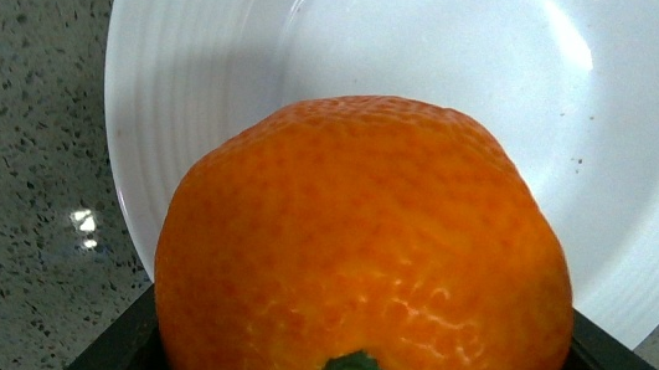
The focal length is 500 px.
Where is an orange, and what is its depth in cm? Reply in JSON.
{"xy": [364, 297], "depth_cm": 6.3}
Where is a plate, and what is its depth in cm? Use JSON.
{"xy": [533, 15], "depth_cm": 16.5}
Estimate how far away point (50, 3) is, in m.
0.14
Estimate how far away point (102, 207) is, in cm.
15.7
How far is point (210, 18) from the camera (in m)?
0.13
